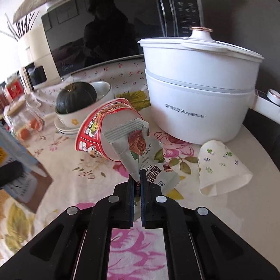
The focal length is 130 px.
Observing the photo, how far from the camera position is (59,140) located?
1.018 ft

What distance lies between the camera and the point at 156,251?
124 millimetres

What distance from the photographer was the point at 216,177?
0.485 feet

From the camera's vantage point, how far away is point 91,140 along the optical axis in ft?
0.665

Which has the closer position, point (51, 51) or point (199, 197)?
point (199, 197)

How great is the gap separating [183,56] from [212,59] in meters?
0.035

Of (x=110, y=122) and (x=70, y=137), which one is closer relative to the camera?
(x=110, y=122)

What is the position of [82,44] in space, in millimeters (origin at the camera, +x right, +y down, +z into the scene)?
(-161, -272, 281)

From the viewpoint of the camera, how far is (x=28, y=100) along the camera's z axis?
16.13 inches

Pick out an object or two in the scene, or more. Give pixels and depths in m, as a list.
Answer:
- dark green squash (75,97): 0.254 m
- brown rose (138,151): 0.116 m

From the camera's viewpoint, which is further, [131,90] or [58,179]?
[131,90]

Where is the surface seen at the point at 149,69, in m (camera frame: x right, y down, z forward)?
(0.015, -0.120, 0.203)

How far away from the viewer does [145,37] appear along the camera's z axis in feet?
0.946

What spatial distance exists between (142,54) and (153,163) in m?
0.338

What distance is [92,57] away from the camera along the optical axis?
0.315 metres

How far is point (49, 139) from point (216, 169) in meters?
0.408

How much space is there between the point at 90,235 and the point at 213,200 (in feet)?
0.578

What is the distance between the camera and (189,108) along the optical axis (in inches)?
7.03
